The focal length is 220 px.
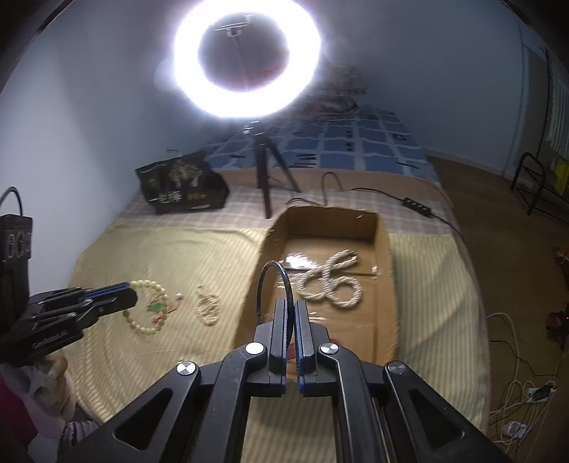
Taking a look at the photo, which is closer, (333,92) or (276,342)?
(276,342)

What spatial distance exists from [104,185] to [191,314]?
0.573 m

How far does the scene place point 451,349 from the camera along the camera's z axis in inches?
8.64

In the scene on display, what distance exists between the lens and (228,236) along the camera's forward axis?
16.82 inches

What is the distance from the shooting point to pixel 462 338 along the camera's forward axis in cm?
22.5

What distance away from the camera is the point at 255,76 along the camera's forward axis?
0.964 ft

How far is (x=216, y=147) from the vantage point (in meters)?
0.892

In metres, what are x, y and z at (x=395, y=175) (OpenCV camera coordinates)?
(0.304, -0.201, 0.530)

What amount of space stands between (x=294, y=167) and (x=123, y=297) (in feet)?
1.799

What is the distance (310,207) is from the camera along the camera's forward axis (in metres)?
0.359

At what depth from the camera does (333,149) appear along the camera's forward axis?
71.3cm

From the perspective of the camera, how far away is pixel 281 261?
36.2cm

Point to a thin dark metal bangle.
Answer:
(274, 284)

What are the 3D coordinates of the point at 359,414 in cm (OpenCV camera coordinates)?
(2.1, 4.7, 4.7)

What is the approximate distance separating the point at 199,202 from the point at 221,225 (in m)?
0.102

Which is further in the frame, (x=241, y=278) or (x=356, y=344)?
(x=241, y=278)

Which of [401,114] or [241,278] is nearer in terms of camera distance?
[241,278]

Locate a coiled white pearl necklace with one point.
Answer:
[330,281]

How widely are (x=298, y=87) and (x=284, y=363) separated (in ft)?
1.270
